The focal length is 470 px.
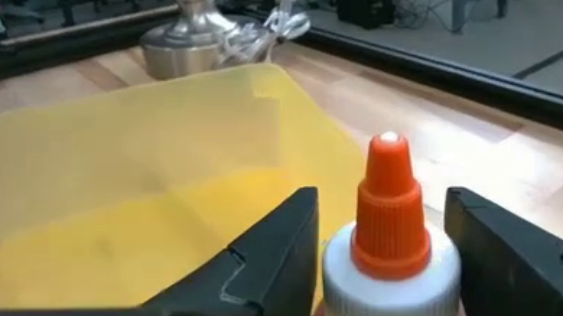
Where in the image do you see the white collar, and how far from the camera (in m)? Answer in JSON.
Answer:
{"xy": [390, 299], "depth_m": 0.083}

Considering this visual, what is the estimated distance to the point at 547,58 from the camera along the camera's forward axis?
258.0cm

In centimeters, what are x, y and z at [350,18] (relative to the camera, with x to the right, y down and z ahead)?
(52.3, -106.1, 346.3)

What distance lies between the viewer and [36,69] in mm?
553

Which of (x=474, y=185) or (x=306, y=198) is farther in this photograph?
(x=474, y=185)

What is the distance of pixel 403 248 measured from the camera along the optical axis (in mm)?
85

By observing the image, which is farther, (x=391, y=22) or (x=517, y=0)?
(x=517, y=0)

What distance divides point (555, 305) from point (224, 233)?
21.0cm

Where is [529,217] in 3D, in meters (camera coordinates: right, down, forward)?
(0.130, 0.031, 0.232)

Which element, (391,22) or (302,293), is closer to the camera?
(302,293)

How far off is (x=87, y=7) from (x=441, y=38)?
10.322 ft

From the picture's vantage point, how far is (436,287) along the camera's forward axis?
8.4 centimetres

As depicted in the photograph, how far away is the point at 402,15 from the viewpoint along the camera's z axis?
3.487 meters

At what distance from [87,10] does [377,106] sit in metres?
4.530

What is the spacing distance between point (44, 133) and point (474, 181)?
0.793ft

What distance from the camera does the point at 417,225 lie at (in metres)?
0.085

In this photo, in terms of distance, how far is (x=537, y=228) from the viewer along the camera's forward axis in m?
0.079

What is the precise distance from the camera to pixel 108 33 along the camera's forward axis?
1.963ft
